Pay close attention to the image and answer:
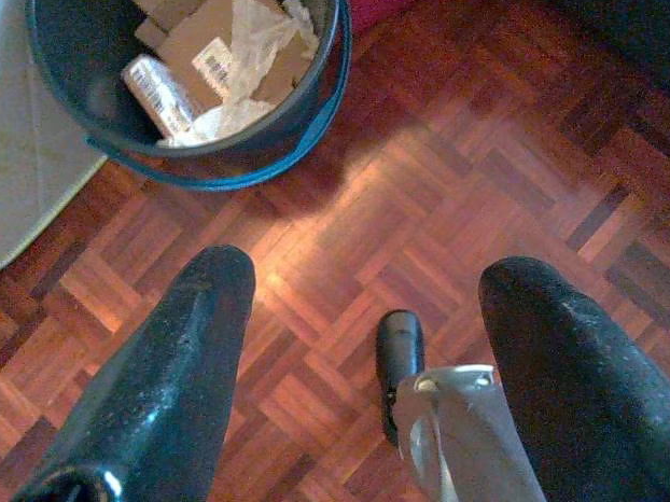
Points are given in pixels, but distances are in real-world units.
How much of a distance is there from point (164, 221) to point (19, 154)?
0.201 meters

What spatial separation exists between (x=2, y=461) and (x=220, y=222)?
49.4 centimetres

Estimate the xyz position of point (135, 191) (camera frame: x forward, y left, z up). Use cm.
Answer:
(68.0, 31.2, 9.3)

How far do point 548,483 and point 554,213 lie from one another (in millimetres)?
651

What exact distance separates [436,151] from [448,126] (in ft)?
0.141

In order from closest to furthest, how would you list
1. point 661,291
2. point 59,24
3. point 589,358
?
1. point 589,358
2. point 59,24
3. point 661,291

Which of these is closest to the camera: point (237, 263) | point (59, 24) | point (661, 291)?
point (237, 263)

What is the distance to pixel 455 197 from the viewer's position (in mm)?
656

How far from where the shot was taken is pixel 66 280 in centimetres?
67.9

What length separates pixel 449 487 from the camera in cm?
24.9

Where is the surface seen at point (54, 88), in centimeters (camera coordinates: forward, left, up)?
(42.7, 27.6, 16.0)

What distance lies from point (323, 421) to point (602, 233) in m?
0.501

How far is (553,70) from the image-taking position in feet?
2.160

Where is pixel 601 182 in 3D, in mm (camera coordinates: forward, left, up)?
(646, -402, 103)

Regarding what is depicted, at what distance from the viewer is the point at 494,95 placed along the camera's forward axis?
66.2 centimetres

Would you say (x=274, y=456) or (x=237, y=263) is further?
(x=274, y=456)

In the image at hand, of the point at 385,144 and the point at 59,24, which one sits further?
the point at 385,144

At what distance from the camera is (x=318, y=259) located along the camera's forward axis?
66.0 centimetres

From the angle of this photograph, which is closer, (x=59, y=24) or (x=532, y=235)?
(x=59, y=24)

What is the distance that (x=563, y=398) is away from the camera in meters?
0.069

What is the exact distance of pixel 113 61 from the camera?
0.517 metres

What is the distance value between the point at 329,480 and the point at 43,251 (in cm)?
56.5

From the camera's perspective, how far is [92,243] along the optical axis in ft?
2.232
